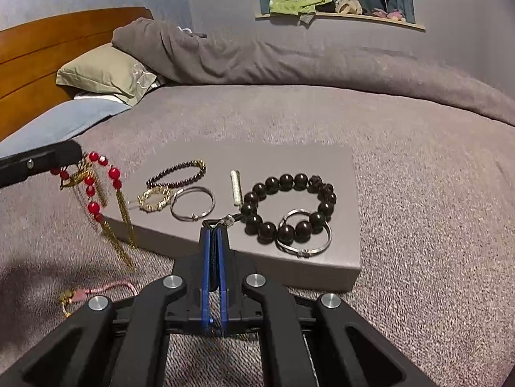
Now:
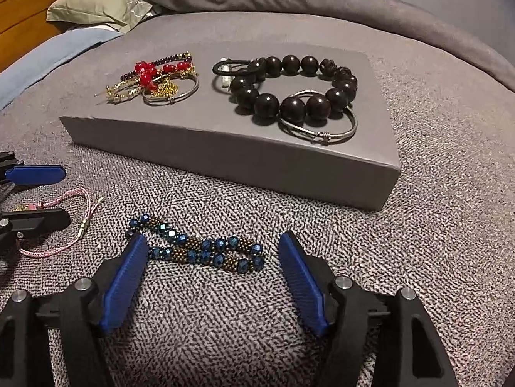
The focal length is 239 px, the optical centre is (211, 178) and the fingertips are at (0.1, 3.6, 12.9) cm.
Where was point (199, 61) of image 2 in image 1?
[210, 169]
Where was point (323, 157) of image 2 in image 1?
[305, 265]
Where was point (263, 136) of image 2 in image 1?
[264, 252]
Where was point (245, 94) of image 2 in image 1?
[252, 220]
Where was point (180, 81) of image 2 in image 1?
[199, 195]
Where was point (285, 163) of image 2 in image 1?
[281, 269]
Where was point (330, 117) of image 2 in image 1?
[312, 233]
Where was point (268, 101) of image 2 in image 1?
[268, 229]
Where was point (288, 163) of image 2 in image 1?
[283, 269]
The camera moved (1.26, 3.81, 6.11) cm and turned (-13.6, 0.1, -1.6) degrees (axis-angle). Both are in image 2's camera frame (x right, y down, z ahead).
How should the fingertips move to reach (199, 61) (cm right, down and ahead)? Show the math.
Match in image 1: (210, 169)
Lens distortion: too large to triangulate
Estimated depth ≈ 21.3 cm
Right of the camera ≈ -1.2 cm
Down from the camera ≈ -11.4 cm
Offset = (right, down, depth) - fingertips = (-1.2, -11.4, 21.3) - (0.1, 3.6, 12.9) = (-1.3, -15.0, 8.4) cm
Between the fingers? no
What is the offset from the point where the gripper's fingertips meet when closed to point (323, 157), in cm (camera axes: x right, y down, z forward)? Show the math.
Match in image 1: (305, 265)
Lens distortion: too large to triangulate
Estimated depth ≈ 11.0 cm
Right of the camera ≈ 5.6 cm
Down from the camera ≈ -1.1 cm
Offset = (right, down, depth) - fingertips = (5.6, -1.1, 11.0) - (0.1, 3.6, 12.9) = (5.5, -4.7, -1.9) cm
Between the fingers? no
